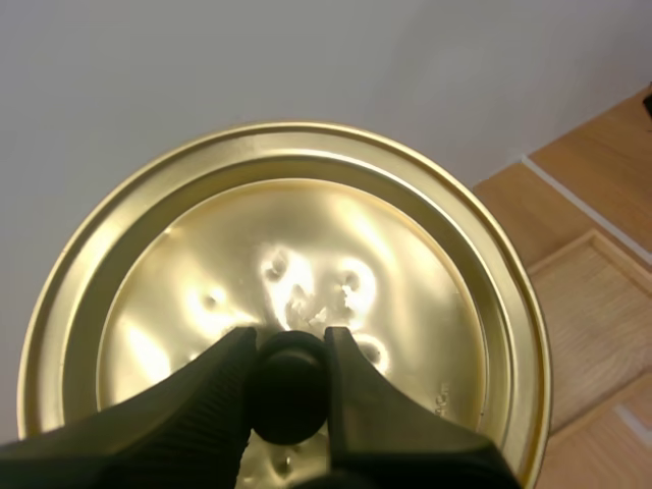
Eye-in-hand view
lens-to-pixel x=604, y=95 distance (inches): 22.8
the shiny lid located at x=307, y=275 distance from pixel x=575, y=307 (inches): 16.9
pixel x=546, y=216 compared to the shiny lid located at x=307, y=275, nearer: shiny lid located at x=307, y=275
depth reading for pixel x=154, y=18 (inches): 9.1
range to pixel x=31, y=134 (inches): 9.6
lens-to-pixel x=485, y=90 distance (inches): 17.2
